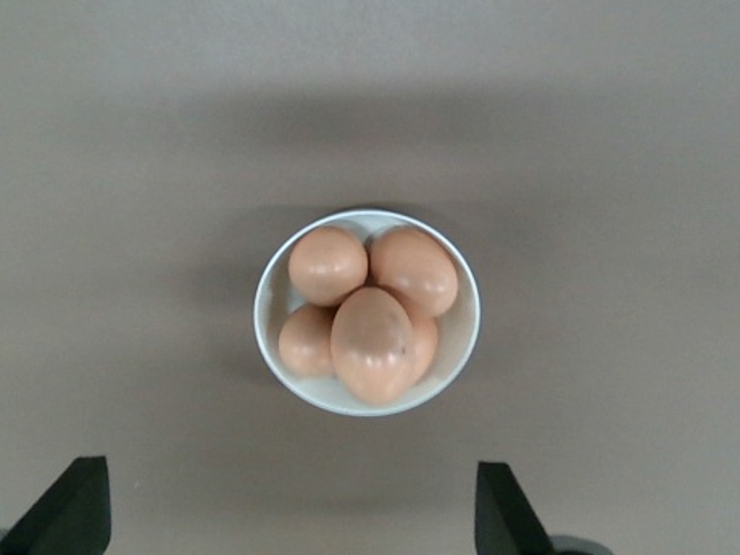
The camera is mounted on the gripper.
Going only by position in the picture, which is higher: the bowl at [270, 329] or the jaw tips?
The bowl at [270, 329]
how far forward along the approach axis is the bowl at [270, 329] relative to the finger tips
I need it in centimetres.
18.2 cm
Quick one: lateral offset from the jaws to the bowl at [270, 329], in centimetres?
Left by 2.6 cm
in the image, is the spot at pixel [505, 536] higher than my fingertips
No
